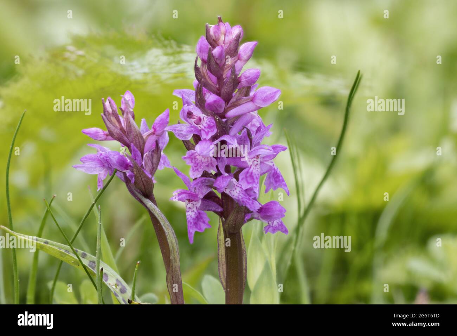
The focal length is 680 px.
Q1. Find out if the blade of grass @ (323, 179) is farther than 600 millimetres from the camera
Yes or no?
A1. No.

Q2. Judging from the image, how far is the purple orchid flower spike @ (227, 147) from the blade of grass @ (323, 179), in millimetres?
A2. 79 millimetres.

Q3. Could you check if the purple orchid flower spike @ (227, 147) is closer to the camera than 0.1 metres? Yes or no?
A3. No.

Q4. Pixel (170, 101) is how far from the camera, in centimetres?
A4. 35.5 centimetres.

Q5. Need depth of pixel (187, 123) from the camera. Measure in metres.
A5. 0.225 metres.

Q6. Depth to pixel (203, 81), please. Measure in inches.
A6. 8.7 inches.

